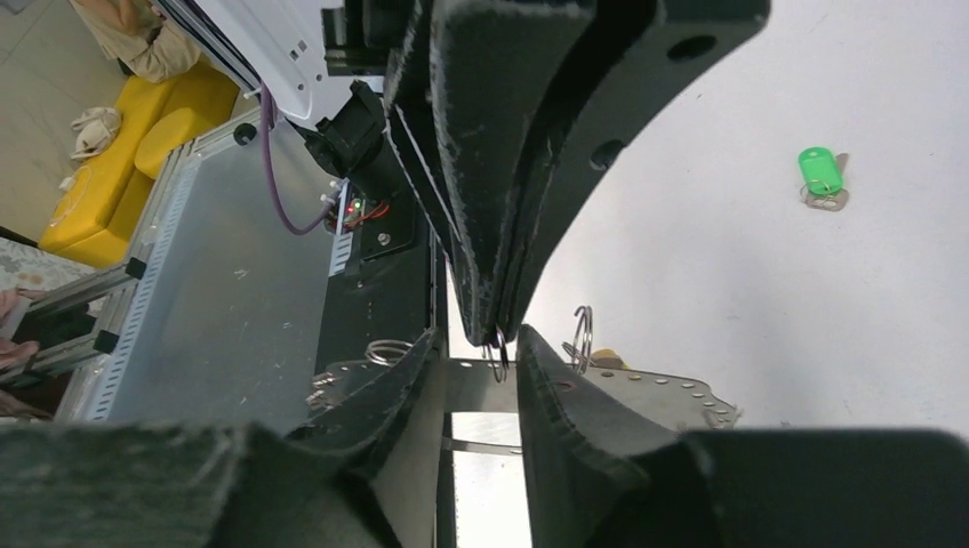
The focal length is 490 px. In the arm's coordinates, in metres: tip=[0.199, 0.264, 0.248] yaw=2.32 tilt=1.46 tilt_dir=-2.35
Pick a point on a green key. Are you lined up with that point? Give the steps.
Green key: at (816, 160)
Spot straight below the gripper: (485, 342)
Gap right in the image ≈ 0.176 m
Gap up in the image ≈ 0.212 m
Image right, in the arm's axes = (cos(yaw), sin(yaw)) = (cos(2.32), sin(2.32)) = (-0.681, 0.732)
Image up, in the arm's axes = (-sin(yaw), cos(yaw)) = (-0.732, -0.681)
Move = gap right × image right + gap up × image up = 0.176 × (-0.681, 0.732) + 0.212 × (-0.732, -0.681) = (-0.275, -0.016) m
New position = tip + move = (0.199, 0.264) + (-0.275, -0.016) = (-0.076, 0.248) m
Length of the move = √((-0.275)² + (-0.016)²) = 0.275 m
Lined up (within 0.02 m)? 0.275 ≥ 0.02, so no
